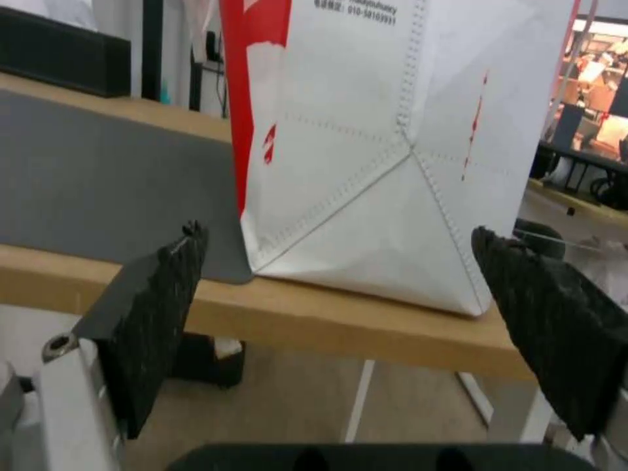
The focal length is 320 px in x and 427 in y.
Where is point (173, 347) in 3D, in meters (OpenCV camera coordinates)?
(-0.044, 0.026, 0.098)

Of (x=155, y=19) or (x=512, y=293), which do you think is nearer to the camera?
(x=512, y=293)

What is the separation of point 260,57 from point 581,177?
149.8 cm

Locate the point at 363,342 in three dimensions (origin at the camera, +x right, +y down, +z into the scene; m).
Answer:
(0.034, 0.057, 0.229)

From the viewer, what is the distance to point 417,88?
0.719 ft

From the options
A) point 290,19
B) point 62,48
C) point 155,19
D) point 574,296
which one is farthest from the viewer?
point 155,19

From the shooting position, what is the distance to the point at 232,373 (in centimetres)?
121.3

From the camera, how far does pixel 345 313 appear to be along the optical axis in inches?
9.13

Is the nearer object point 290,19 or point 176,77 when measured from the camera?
point 290,19

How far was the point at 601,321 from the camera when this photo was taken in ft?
0.246

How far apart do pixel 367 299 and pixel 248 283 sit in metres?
0.093

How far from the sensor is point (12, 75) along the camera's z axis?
2.182ft

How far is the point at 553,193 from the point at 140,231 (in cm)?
141.1

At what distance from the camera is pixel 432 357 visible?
0.774ft

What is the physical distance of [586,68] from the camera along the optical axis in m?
1.200

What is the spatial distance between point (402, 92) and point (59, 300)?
0.850ft

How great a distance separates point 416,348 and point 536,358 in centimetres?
14.5

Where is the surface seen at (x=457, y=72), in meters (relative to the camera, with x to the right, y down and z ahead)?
(0.097, -0.084, 0.217)

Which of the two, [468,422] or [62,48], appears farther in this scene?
[468,422]

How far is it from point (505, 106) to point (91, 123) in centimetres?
57.1

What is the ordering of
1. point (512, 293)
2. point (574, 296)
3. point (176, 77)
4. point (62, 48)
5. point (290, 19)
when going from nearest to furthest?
point (574, 296)
point (512, 293)
point (290, 19)
point (62, 48)
point (176, 77)

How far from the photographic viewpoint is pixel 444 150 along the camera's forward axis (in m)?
0.226

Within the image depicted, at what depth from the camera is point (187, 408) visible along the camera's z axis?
1.113 meters
